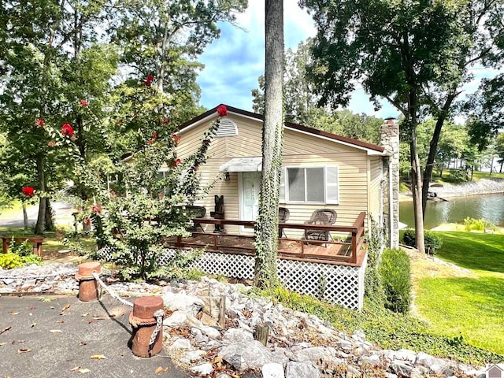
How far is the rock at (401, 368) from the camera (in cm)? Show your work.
Endpoints: (390, 363), (411, 374)
Physical size ≈ 24.4 cm
Size in pixels = √((411 - 390)² + (374 - 363)²) = 24 px
Focal length ≈ 290 px
Depth = focal length · physical size / size in pixels = 290 · 24.4 / 24 = 294.8 cm
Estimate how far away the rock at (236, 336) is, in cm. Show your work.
Endpoints: (222, 337), (252, 335)
Physical size ≈ 31.6 cm
Size in pixels = √((252 - 222)² + (337 - 335)²) = 30 px
Depth = focal length · physical size / size in pixels = 290 · 31.6 / 30 = 305.5 cm
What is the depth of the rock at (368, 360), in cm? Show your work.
Endpoints: (359, 359), (380, 360)
Physical size ≈ 22.5 cm
Size in pixels = √((380 - 359)² + (360 - 359)²) = 21 px
Depth = focal length · physical size / size in pixels = 290 · 22.5 / 21 = 310.7 cm
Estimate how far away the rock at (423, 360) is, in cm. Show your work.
Endpoints: (416, 356), (434, 362)
Physical size ≈ 21.5 cm
Size in pixels = √((434 - 416)² + (362 - 356)²) = 19 px
Depth = focal length · physical size / size in pixels = 290 · 21.5 / 19 = 328.2 cm
